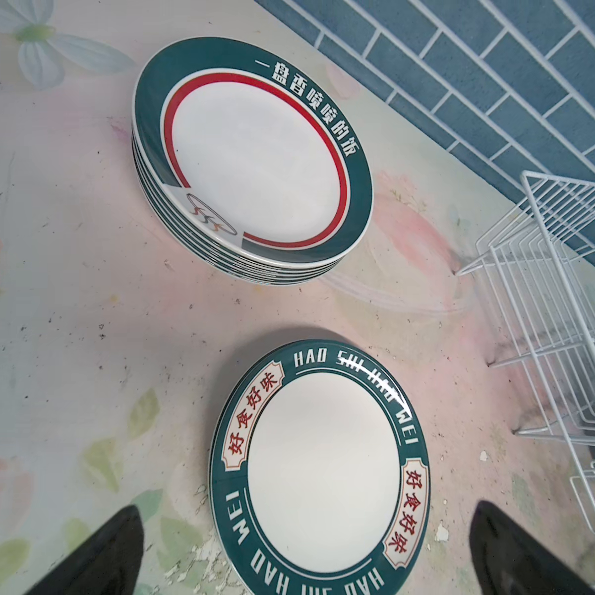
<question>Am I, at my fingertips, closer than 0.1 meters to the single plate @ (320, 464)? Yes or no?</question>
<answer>no</answer>
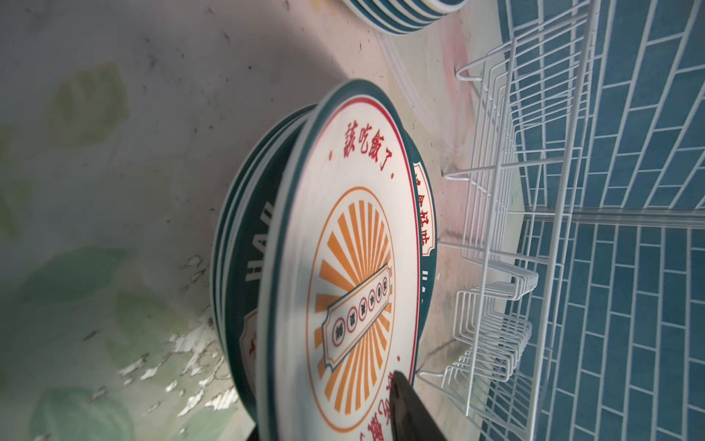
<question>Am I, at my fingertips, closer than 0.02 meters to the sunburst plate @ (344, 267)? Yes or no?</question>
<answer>no</answer>
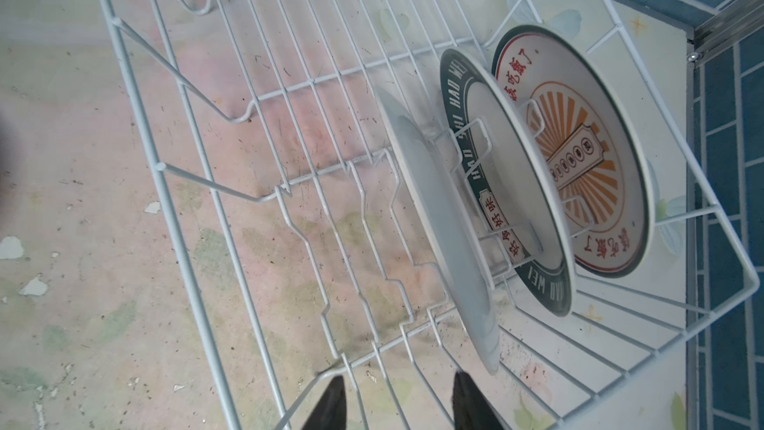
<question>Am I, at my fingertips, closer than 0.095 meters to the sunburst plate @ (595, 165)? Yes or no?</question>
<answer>no</answer>
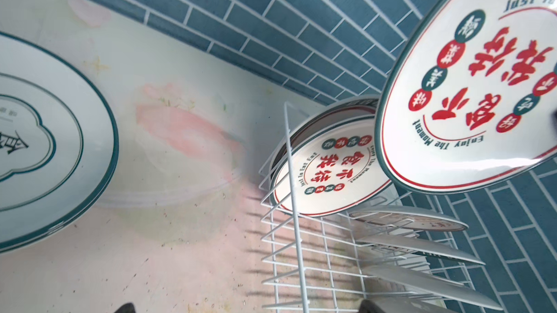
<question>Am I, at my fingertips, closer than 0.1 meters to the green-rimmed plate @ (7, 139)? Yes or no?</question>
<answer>no</answer>
